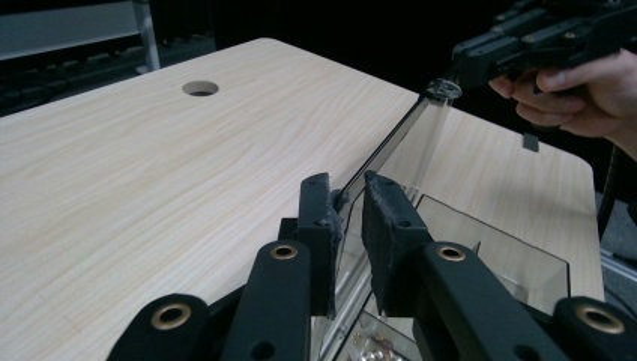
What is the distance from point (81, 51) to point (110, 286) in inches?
81.31

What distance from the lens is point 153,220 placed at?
0.926 feet

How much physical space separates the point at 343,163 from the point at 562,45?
22.5 cm

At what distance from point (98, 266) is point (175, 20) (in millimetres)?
2297

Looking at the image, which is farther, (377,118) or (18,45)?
(18,45)

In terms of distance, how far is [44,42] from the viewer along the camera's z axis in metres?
1.344

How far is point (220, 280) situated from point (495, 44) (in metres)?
0.257

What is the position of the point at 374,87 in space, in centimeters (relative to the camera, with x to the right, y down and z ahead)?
(9.4, -15.5, 54.6)

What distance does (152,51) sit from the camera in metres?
1.662

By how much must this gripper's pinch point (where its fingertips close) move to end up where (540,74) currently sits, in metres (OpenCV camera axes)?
(0.148, -0.083, 0.117)

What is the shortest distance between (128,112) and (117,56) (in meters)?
1.881

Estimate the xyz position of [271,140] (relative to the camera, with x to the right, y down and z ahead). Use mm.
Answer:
(-57, -48, 394)

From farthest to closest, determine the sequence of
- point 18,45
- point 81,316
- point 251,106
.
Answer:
point 18,45 → point 251,106 → point 81,316

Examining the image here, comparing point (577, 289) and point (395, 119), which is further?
point (395, 119)

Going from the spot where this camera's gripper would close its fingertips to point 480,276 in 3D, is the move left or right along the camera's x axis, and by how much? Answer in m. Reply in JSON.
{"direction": "right", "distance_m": 0.017}

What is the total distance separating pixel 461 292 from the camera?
0.049 m

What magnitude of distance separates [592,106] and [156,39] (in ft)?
7.730

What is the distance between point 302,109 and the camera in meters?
0.460

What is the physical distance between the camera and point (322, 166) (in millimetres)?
370

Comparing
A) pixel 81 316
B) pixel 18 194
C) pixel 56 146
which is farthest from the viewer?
pixel 56 146

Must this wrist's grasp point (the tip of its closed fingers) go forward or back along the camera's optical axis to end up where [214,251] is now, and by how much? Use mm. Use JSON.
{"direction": "forward", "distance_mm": 154}

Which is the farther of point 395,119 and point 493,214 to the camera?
point 395,119

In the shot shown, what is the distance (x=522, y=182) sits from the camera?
404 millimetres

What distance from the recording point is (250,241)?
0.921 ft

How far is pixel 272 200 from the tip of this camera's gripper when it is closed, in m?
0.213

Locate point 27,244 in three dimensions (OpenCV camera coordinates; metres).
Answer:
(-0.223, 0.049, 0.248)

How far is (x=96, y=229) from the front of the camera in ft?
0.877
